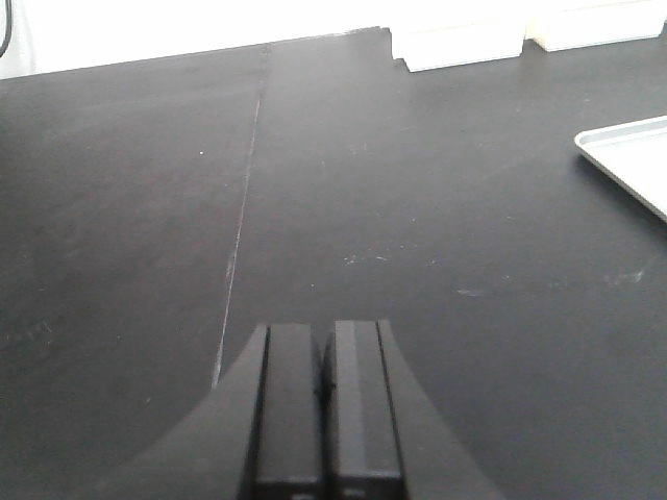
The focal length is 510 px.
So how far away from us is point (162,216) in this picture in inches?
16.3
When you look at this photo, can you tell me which of the two, point (612,222) or point (575,314), is positioned farther away from the camera that took it?
point (612,222)
How far is point (540,265) away from point (575,314) in inches?
1.6
ok so point (540,265) and point (21,229), which one is further away from the camera in this shot
point (21,229)
